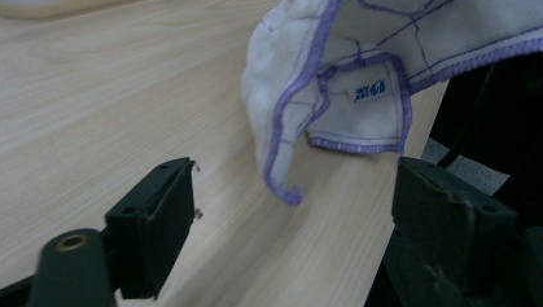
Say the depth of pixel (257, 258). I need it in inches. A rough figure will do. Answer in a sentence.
The estimated depth of pixel (257, 258) from the camera is 5in.
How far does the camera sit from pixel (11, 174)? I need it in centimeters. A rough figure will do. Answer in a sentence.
Pixel (11, 174) lies at roughly 13cm from the camera.
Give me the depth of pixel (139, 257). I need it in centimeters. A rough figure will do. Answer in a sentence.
In camera coordinates, pixel (139, 257) has a depth of 6cm.
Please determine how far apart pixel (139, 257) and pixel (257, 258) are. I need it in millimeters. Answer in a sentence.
The 3D distance between pixel (139, 257) and pixel (257, 258) comes to 84mm.
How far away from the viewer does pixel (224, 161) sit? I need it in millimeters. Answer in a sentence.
The z-distance from the camera to pixel (224, 161) is 171mm.
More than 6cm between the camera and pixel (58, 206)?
Yes
